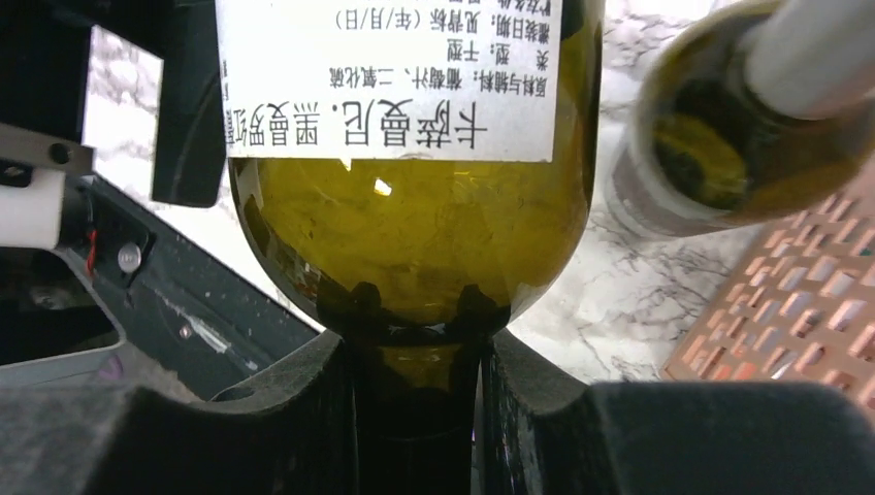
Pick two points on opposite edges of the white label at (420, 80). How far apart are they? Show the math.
Actual size ≈ 6.1 cm
Edges: (222, 80), (556, 80)
Size in the image = 556 - 222 = 334 px
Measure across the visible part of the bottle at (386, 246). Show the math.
Actual size ≈ 6.6 cm
Edges: (252, 246), (575, 246)
Size in the image = 575 - 252 = 323 px
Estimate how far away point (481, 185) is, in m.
0.076
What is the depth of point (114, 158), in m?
0.475
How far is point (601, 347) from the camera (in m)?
0.333
